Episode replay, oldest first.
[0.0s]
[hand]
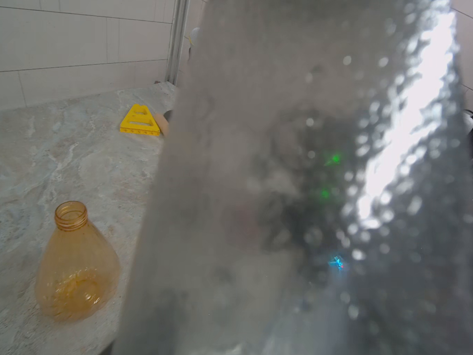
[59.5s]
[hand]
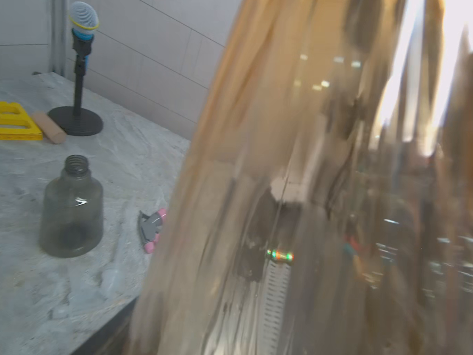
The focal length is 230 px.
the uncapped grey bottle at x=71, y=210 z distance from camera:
35.4 cm
